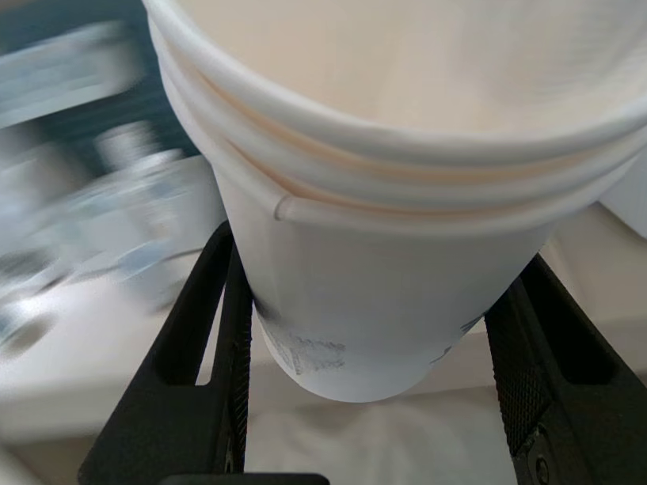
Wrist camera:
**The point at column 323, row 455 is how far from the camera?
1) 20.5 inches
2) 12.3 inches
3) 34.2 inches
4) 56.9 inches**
3

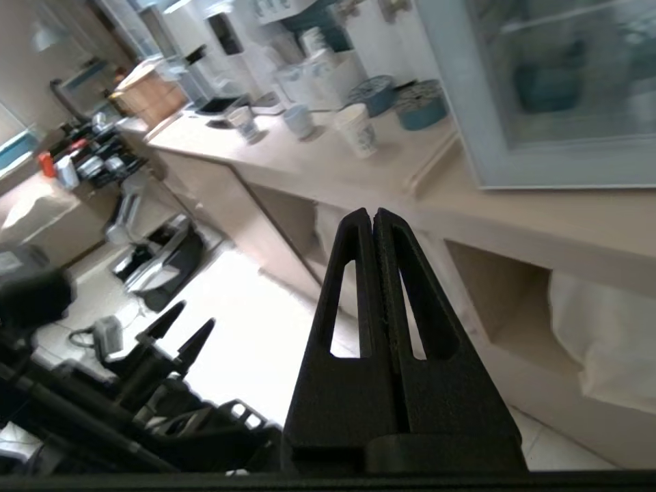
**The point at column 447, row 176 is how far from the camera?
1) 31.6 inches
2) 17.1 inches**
1

